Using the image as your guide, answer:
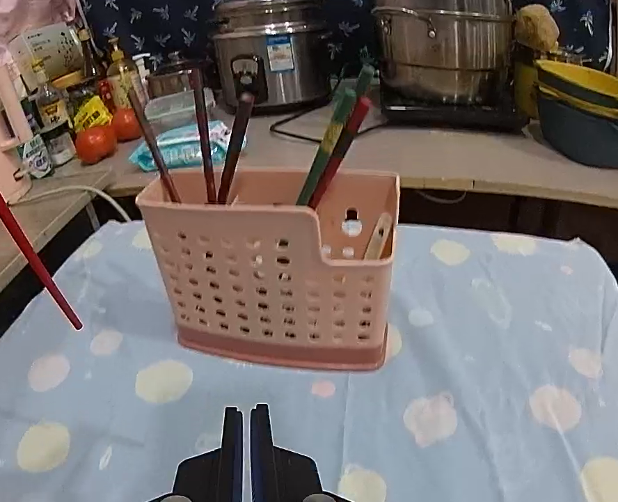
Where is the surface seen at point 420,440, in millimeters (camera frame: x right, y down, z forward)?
(83, 131, 280)

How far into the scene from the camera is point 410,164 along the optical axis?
2.042 ft

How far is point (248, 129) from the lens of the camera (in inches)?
31.79

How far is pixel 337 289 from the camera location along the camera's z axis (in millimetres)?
302

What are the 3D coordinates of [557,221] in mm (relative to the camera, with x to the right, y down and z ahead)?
(448, -68, 686)

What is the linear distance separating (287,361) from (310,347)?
25 mm

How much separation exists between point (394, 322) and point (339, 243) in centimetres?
9.4

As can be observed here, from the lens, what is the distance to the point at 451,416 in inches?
11.57

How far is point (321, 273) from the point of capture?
29.5 centimetres

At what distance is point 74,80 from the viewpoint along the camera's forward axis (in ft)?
3.115

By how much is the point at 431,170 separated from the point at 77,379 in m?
0.521

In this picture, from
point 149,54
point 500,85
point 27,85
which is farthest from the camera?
point 149,54

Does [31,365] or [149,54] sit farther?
[149,54]

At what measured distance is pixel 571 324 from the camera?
1.203ft

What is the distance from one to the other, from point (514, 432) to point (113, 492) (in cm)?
29.8

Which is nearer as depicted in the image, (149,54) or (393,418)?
(393,418)

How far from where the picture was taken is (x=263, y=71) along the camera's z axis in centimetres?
81.4

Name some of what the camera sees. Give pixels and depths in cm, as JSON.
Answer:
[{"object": "rice cooker", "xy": [269, 49], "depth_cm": 79.2}, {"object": "stacked steamer pot", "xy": [440, 20], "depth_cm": 63.3}, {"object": "pink utensil caddy", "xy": [265, 278], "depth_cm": 30.5}]
